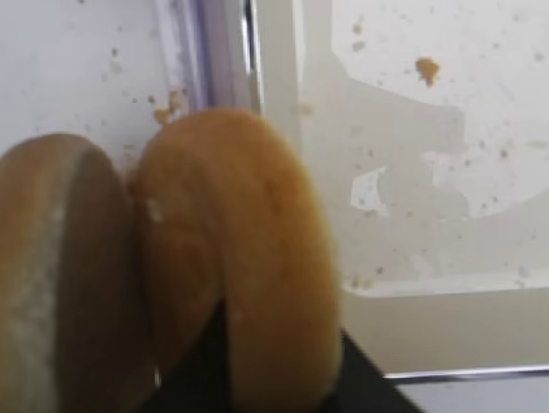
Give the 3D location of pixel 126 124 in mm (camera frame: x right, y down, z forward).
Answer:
(-38, -21, 162)

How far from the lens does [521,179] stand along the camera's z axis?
0.165m

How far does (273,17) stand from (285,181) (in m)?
0.076

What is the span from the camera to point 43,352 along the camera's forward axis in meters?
0.088

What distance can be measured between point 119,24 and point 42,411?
0.099m

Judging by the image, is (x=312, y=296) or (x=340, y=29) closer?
(x=312, y=296)

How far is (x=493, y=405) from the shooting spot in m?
0.192

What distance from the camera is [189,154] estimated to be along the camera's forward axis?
0.100 metres

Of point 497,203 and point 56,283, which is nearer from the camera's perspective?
point 56,283

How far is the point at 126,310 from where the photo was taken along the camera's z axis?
5.02 inches

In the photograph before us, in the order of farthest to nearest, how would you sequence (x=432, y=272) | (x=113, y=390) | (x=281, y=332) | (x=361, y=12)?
1. (x=432, y=272)
2. (x=361, y=12)
3. (x=113, y=390)
4. (x=281, y=332)

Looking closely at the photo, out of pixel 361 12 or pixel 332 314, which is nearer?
pixel 332 314

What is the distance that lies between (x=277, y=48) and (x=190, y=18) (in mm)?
22

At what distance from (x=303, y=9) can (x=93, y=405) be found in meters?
0.098

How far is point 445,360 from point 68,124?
111 mm

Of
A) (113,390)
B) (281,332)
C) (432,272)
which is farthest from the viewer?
(432,272)

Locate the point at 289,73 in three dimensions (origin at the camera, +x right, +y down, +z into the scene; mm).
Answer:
(4, -33, 156)

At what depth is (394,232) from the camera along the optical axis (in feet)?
0.558

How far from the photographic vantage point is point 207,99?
16.0 cm

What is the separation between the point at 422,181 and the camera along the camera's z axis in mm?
165

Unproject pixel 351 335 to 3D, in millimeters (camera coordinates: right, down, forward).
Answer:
(20, 33, 166)

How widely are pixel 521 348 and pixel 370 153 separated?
0.061 m

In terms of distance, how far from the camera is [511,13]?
151mm
